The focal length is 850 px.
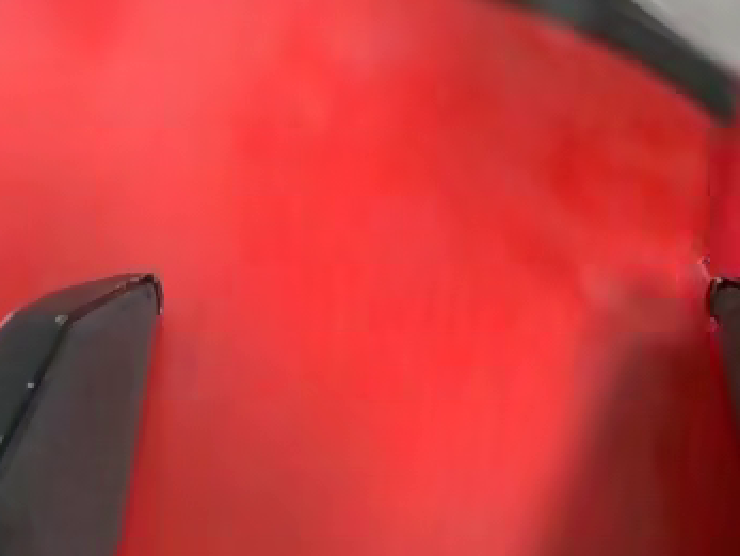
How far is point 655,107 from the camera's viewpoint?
12.8cm

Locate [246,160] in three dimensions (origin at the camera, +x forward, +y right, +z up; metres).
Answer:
(0.119, -0.017, 0.017)

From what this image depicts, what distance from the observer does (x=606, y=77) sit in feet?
0.428

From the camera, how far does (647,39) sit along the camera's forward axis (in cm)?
13.9

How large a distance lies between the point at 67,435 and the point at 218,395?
3.0 cm

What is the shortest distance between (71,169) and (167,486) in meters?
0.046

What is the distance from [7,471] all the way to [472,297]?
0.063 meters

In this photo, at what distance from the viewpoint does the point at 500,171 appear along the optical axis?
0.119 metres

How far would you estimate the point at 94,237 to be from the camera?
0.109m

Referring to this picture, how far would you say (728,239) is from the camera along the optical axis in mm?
115

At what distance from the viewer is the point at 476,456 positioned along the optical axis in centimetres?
10.0

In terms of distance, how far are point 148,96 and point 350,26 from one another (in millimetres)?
34

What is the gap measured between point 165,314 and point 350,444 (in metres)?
0.029

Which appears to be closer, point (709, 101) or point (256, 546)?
point (256, 546)

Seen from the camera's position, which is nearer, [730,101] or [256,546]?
[256,546]

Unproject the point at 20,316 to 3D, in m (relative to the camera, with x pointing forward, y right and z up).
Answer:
(0.078, -0.033, -0.004)

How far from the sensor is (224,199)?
0.376ft

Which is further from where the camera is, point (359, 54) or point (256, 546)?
point (359, 54)

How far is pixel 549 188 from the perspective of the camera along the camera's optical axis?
11.8 cm

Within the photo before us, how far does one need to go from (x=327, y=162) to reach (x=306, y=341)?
0.093ft

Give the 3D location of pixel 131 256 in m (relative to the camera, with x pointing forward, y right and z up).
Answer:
(0.109, -0.031, 0.003)
